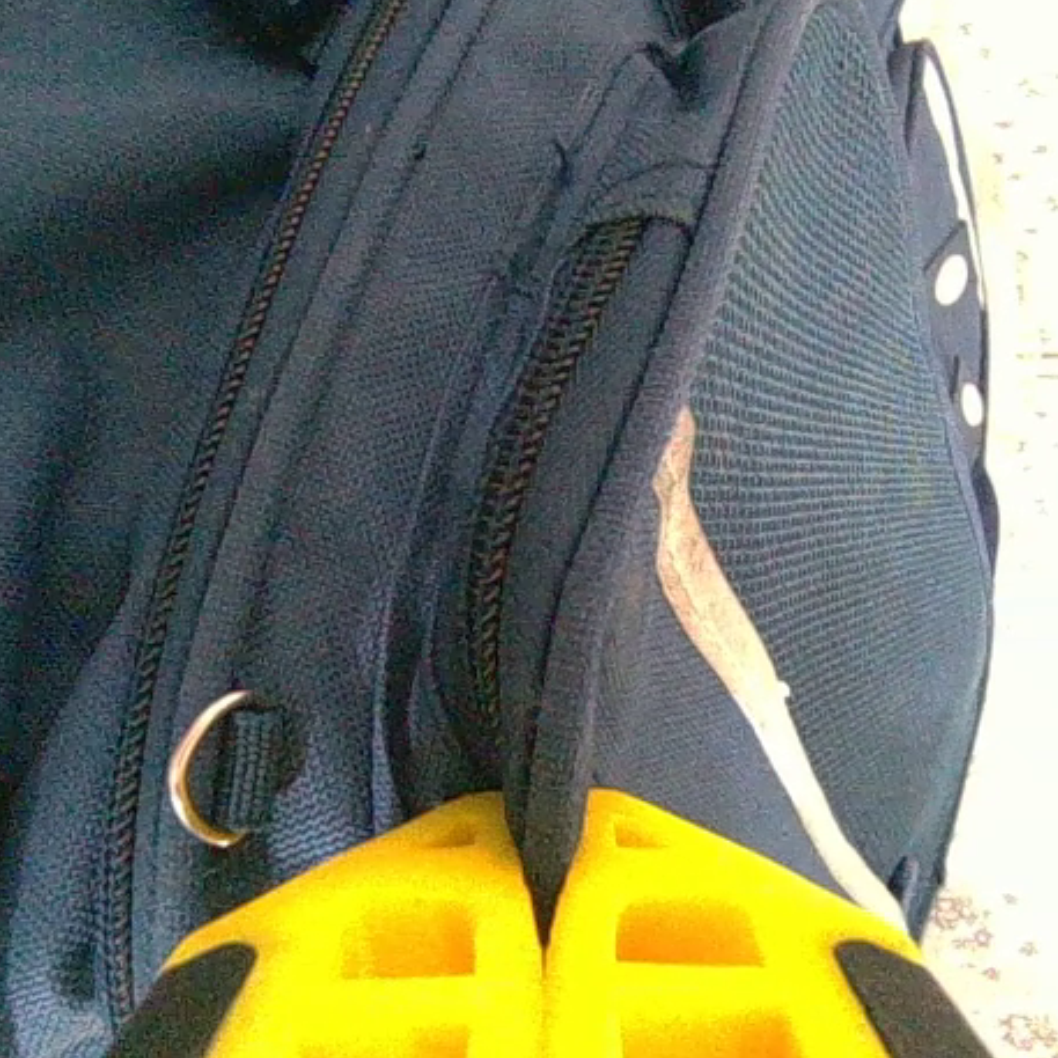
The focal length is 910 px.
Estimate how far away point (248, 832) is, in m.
0.087
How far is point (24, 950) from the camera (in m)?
0.096
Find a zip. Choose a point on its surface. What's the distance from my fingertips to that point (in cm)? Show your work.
Where the fingertips would meet: at (538, 847), depth ~ 9.3 cm
Zip: at (603, 251), depth ~ 8.8 cm
Ahead = object depth - fingertip depth = 8.8 - 9.3 = -0.5 cm
Right of the fingertips ~ 0.6 cm
Down from the fingertips ~ -6.0 cm
Straight-line distance = sqrt(ahead**2 + right**2 + down**2) = sqrt((-0.5)**2 + 0.6**2 + (-6.0)**2) = 6.1 cm
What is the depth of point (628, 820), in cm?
8.1
